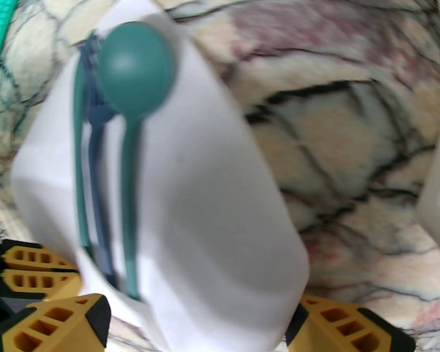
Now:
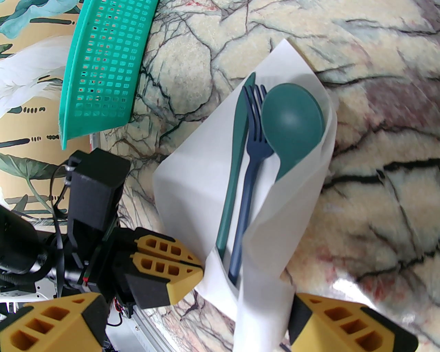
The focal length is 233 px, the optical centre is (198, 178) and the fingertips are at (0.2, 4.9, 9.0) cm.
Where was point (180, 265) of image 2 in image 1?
[53, 273]
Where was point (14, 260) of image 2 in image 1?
out of view
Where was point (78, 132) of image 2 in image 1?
out of view
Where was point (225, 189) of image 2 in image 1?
[73, 172]
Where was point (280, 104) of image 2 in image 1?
[115, 49]
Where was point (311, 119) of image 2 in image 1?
[152, 58]
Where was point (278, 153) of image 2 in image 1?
[122, 112]
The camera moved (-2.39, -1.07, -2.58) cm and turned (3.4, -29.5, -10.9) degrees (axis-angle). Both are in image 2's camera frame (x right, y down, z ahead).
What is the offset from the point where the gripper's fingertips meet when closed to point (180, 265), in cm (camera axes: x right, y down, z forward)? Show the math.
In image 1: (53, 273)
Lens distortion: small
Without the rotation = (53, 273) rotated by (-3.4, 29.5, 10.9) degrees = (173, 258)
Parallax in x = 173 - 180 = -7 px, too small to triangulate
Estimated depth ≈ 18.7 cm
Right of the camera ≈ -1.5 cm
Down from the camera ≈ 7.4 cm
Offset = (right, down, depth) - fingertips = (-1.5, 7.4, 18.7) - (0.2, 4.9, 9.0) = (-1.7, 2.5, 9.7) cm
Between the fingers? no
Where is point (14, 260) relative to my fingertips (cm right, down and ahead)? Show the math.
In image 1: out of view, so can't triangulate
Estimated depth ≈ 13.3 cm
Right of the camera ≈ -15.5 cm
Down from the camera ≈ 6.9 cm
Offset = (right, down, depth) - fingertips = (-15.5, 6.9, 13.3) - (0.2, 4.9, 9.0) = (-15.7, 2.0, 4.3) cm
Between the fingers? no
